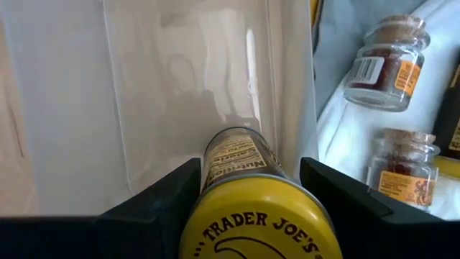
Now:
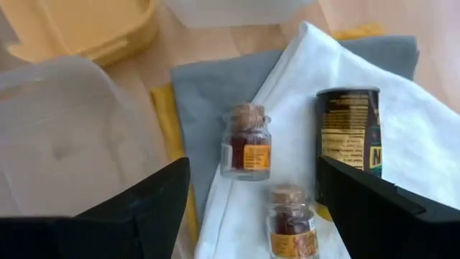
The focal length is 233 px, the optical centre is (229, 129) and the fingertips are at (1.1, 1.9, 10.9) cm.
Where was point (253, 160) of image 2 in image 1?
[406, 79]
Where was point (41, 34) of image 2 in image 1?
out of view
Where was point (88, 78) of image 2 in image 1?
out of view
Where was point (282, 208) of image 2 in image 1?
[400, 146]
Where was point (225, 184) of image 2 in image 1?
[341, 108]
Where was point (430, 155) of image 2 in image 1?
out of view
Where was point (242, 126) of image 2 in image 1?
[395, 41]
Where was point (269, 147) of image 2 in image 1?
[419, 75]
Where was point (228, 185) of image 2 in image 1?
[342, 111]
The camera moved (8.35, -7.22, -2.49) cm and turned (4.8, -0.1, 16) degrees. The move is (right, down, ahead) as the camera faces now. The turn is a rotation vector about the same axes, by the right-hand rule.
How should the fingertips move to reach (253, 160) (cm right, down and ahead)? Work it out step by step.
In image 1: (406, 79)
Lens distortion: small
With the camera's turn undone = (406, 79) rotated by (-4.8, 0.1, -16) degrees = (385, 53)
Parallax in x = 385 − 253 = 132 px
Pixels from centre = 385 − 229 = 156 px
Depth = (focal length × move right − pixels from centre × move ahead) ÷ parallax = (233 × 8.35 − 156 × (-2.49)) ÷ 132 = (1945.55 − (-388.44)) ÷ 132 = 2333.99 ÷ 132 = 17.7 cm
Right of the camera = (x − centre x) × depth ÷ focal length = (253 − 229) × 17.7 ÷ 233 = 1.8 cm
Down from the camera = (y − centre y) × depth ÷ focal length = (160 − 129) × 17.7 ÷ 233 = 2.4 cm
From the fingertips = (right, down, depth) − fingertips = (1.8, 2.4, 17.7) − (1.1, 1.9, 10.9) = (0.7, 0.5, 6.8) cm
If I closed now, would that point be between the fingertips? no
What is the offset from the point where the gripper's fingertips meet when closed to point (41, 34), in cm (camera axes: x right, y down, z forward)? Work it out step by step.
In image 1: out of view, so can't triangulate
Estimated depth ≈ 18.4 cm
Right of the camera ≈ -15.1 cm
Down from the camera ≈ -7.6 cm
From the fingertips = (right, down, depth) − fingertips = (-15.1, -7.6, 18.4) − (1.1, 1.9, 10.9) = (-16.2, -9.5, 7.5) cm
If I closed now, would that point be between the fingertips? no
